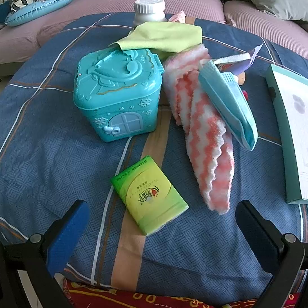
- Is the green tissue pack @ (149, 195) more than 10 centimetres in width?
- no
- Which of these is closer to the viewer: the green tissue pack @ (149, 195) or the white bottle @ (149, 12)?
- the green tissue pack
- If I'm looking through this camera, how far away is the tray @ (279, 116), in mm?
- 214 millimetres
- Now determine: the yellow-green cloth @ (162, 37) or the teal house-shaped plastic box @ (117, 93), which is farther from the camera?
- the yellow-green cloth
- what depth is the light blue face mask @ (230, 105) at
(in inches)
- 5.5 inches
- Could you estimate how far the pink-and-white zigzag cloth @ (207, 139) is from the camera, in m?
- 0.157 metres
